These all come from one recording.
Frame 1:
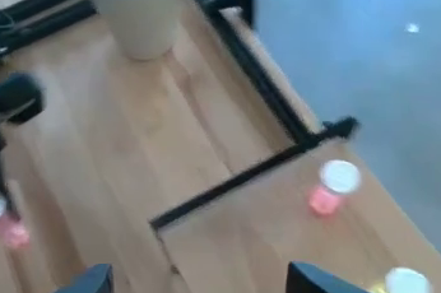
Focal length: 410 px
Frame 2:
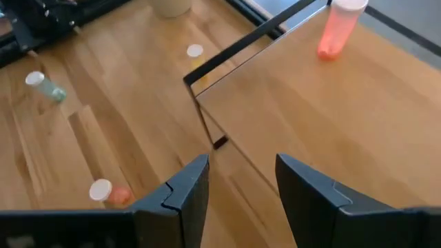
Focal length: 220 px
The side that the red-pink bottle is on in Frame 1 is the right.
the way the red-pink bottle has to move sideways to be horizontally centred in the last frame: left.
